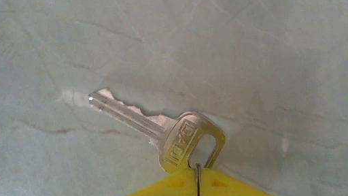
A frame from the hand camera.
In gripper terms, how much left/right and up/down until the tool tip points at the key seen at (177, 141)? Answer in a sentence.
The in-plane displacement between the gripper axis and the key seen at (177, 141) amounts to 0.8 centimetres to the left and 0.7 centimetres up.
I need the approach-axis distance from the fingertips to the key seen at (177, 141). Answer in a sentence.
The approach-axis offset between the TCP and the key seen at (177, 141) is 1.5 centimetres.
